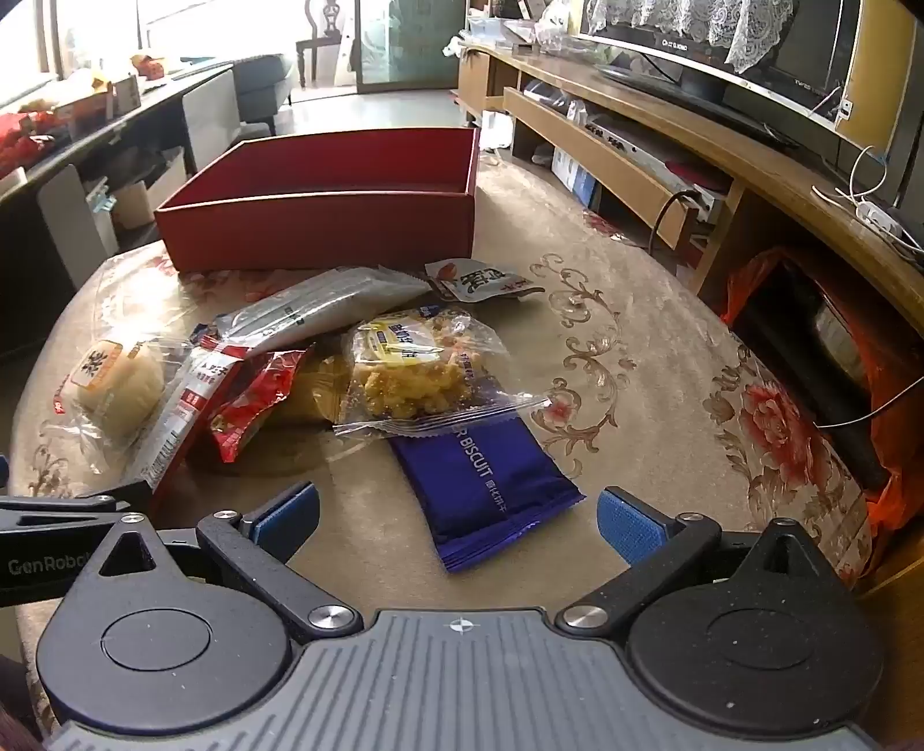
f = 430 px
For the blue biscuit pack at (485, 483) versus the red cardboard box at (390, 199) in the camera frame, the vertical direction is down.
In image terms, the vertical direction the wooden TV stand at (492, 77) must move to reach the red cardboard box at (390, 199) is down.
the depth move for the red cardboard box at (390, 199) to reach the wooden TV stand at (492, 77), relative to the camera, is farther
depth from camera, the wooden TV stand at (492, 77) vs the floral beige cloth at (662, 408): farther
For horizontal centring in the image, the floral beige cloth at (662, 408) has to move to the left.
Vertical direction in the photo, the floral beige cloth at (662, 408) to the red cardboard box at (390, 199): up.
